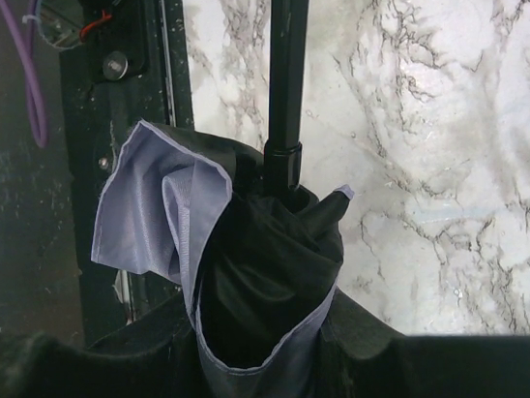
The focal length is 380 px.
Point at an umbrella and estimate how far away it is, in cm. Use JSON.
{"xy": [206, 213], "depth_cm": 8.3}
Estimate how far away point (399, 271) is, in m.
0.31
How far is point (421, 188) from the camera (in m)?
0.31
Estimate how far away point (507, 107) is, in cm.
29.1
